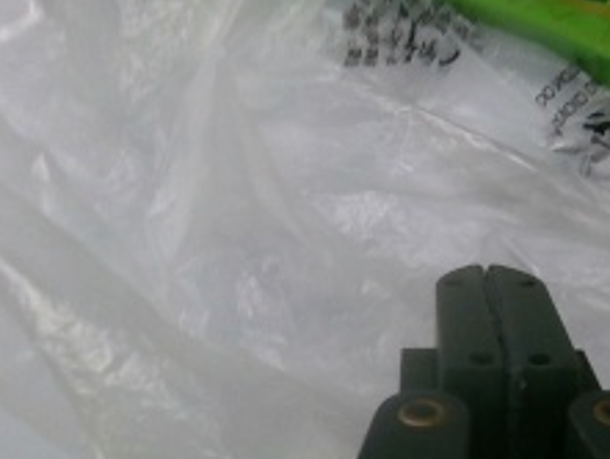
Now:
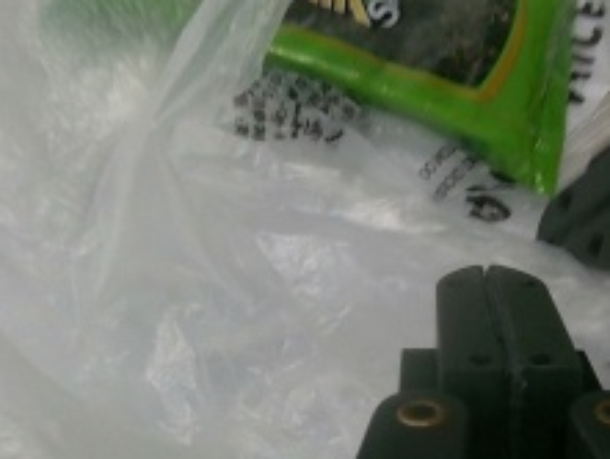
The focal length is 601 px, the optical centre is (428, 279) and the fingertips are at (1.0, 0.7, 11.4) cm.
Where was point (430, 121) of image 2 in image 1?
[551, 40]
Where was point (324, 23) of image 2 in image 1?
out of view
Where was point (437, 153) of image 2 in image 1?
[557, 77]
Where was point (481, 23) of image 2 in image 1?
out of view
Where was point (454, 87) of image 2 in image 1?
[578, 0]
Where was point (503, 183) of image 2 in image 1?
out of view
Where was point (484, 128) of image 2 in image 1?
out of view
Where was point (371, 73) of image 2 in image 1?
out of view
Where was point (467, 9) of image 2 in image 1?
out of view
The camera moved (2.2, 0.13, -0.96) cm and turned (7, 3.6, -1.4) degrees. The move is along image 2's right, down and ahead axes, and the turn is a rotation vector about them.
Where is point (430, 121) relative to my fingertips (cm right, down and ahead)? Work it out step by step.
Same point in image 1: (551, 40)
Lens distortion: small
Corrected for the turn = (551, 40) rotated by (-7, -3.6, 1.4) degrees = (513, 126)
Disparity in x = 513 - 430 = 83 px
Pixels from centre = 513 - 428 = 85 px
Depth = (focal length * move right - pixels from centre * move ahead) / disparity = (601 * 2.2 - 85 * (-0.96)) / 83 = (1322.2 - (-81.6)) / 83 = 1403.8 / 83 = 16.9 cm
Right of the camera = (x - centre x) * depth / focal length = (430 - 428) * 16.9 / 601 = 0.1 cm
Down from the camera = (y - centre y) * depth / focal length = (121 - 279) * 16.9 / 601 = -4.4 cm
From the fingertips = (right, down, depth) - fingertips = (0.1, -4.4, 16.9) - (1.0, 0.7, 11.4) = (-0.9, -5.1, 5.5) cm
Between the fingers? no
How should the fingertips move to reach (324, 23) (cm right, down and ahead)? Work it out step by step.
Same point in image 1: out of view, so can't triangulate
Estimated depth: about 16.2 cm
Right of the camera = (x - centre x) * depth / focal length = (324 - 428) * 16.2 / 601 = -2.8 cm
Down from the camera = (y - centre y) * depth / focal length = (23 - 279) * 16.2 / 601 = -6.9 cm
From the fingertips = (right, down, depth) - fingertips = (-2.8, -6.9, 16.2) - (1.0, 0.7, 11.4) = (-3.8, -7.6, 4.8) cm
Between the fingers? no
